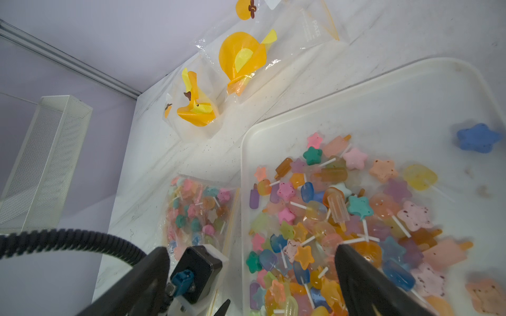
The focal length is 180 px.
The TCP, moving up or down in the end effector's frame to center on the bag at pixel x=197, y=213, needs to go 0.148 m down.
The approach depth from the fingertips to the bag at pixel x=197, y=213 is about 0.182 m.
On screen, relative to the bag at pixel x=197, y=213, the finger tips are lower.
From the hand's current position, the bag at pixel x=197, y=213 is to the left.
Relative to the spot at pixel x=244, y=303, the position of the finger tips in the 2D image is higher.
